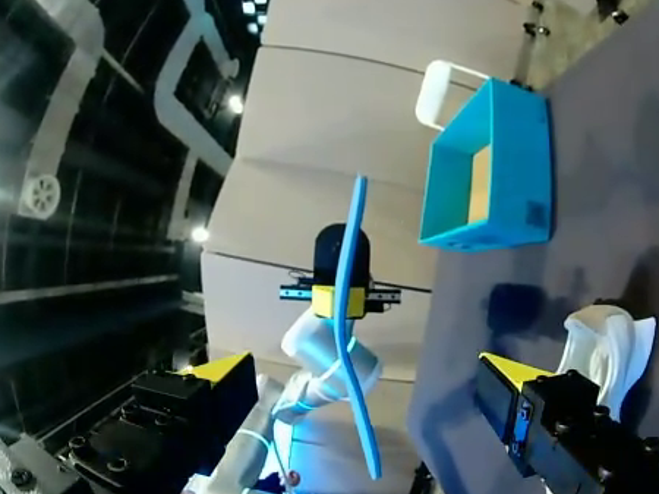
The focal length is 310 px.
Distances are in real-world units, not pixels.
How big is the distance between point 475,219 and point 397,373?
5.276 feet

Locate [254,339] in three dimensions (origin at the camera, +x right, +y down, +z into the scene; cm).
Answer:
(-52.6, 62.5, 200.7)

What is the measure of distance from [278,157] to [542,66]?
6.345 ft

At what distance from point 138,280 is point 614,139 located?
611.1 centimetres

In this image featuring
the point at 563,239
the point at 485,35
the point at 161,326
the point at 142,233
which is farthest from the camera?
the point at 161,326

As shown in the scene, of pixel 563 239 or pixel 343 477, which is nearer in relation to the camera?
pixel 563 239

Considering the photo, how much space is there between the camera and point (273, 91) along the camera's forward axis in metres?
1.865

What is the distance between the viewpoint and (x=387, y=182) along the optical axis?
6.639 feet

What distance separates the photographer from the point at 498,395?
84 millimetres

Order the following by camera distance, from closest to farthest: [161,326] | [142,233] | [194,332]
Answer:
[142,233]
[161,326]
[194,332]

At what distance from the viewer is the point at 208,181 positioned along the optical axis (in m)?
5.886

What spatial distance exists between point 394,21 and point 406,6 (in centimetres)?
14.5

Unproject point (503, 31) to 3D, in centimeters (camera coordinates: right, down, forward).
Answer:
(118.0, -155.9, 154.2)

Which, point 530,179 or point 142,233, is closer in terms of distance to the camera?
point 530,179

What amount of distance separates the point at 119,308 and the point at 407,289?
5017mm

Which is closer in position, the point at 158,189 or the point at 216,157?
the point at 158,189

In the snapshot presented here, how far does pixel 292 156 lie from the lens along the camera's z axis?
1.989 meters

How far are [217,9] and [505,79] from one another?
4983 mm

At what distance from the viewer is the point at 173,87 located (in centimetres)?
421.5

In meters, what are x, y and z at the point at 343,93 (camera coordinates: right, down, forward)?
(0.070, -1.013, 1.859)

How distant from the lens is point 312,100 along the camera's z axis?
6.166 feet

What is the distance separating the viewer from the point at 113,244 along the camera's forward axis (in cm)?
411.1

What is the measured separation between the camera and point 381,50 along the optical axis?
1738 mm
